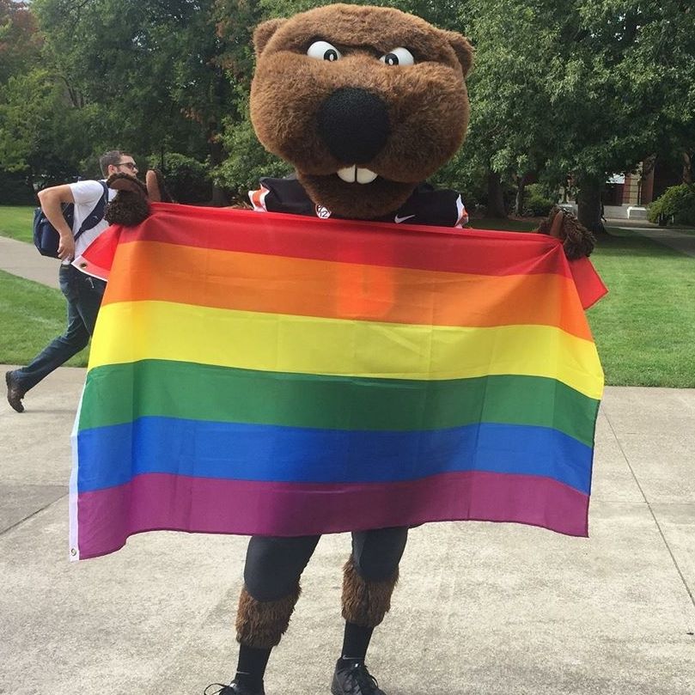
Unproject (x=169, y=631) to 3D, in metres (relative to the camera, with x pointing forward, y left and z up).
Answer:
(2.98, 0.61, -0.97)

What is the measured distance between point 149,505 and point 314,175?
40.3 inches

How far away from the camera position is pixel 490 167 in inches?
873

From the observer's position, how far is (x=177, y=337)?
2.42m

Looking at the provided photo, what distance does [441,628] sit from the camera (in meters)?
3.06

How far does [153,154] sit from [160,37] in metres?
4.81

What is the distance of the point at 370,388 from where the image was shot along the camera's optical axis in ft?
8.01

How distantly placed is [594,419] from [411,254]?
73 centimetres

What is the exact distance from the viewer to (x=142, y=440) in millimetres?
2432

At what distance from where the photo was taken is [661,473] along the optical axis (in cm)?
473

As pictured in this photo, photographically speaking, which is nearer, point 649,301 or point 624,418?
point 624,418

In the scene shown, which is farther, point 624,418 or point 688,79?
point 688,79

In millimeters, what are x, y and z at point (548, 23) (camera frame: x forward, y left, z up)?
(19203, -4425, 7128)

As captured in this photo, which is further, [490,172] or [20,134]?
[20,134]

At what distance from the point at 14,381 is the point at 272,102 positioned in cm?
416

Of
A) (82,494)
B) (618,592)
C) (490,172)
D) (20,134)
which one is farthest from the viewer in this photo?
(20,134)

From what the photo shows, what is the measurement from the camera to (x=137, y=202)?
2.35 metres

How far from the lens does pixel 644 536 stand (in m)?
3.87

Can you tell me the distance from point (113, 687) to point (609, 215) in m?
40.1

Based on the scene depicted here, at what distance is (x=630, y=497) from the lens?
4363mm

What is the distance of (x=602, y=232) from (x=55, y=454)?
20.8 meters

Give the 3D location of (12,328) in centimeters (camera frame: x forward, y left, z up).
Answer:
(866, 332, 19)

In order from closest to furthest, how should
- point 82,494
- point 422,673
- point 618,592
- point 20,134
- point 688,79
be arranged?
point 82,494 < point 422,673 < point 618,592 < point 688,79 < point 20,134
